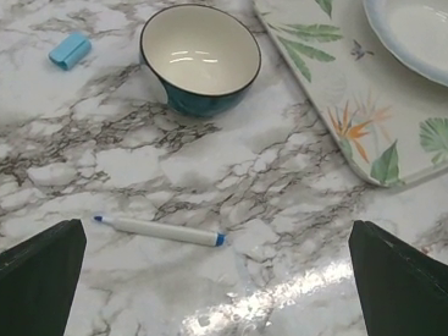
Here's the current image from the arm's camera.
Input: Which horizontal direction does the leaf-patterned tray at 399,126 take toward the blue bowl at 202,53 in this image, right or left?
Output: Left
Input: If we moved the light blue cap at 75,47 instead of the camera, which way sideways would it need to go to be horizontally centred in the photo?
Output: Right
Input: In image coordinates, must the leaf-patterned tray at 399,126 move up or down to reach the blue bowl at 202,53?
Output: Up
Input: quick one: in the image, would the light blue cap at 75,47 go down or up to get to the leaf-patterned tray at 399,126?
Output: Down
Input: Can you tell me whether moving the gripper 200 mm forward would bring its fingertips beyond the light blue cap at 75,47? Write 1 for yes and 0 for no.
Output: 0
